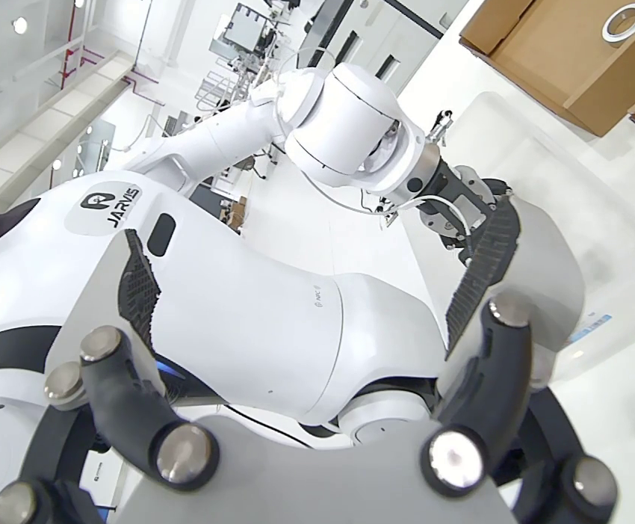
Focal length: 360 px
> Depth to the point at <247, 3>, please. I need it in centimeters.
533.6 centimeters
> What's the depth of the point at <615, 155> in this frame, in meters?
0.350 meters
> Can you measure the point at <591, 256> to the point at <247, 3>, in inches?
263.5 inches
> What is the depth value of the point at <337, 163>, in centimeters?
32.5 centimeters
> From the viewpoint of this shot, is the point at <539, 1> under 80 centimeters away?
Yes
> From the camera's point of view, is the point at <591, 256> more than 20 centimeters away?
Yes
